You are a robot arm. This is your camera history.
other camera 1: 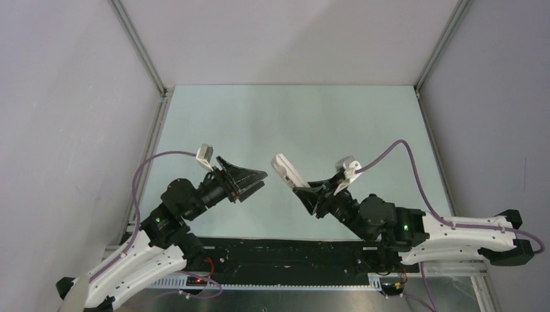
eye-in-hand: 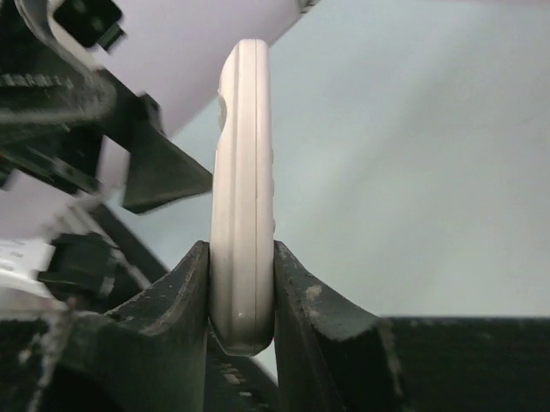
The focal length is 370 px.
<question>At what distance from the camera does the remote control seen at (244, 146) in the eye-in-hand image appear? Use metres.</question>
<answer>I'd estimate 0.136 m.</answer>
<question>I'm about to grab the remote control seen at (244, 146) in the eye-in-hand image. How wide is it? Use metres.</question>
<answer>Somewhere near 0.021 m.</answer>
